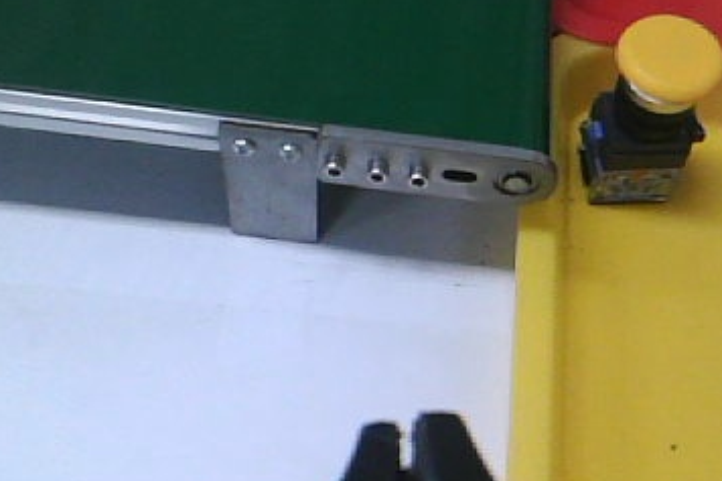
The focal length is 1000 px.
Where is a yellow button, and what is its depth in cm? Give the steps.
Position in the image: (670, 59)
Opposite edges: (634, 22), (705, 92)
Size in pixels = √((705 - 634)² + (92 - 22)²) = 100 px
Real size ≈ 3.6 cm
Distance = focal length · real size / size in pixels = 1000 · 3.6 / 100 = 36.0 cm
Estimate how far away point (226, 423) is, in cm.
34.4
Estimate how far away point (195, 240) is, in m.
0.383
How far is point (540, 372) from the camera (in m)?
0.339
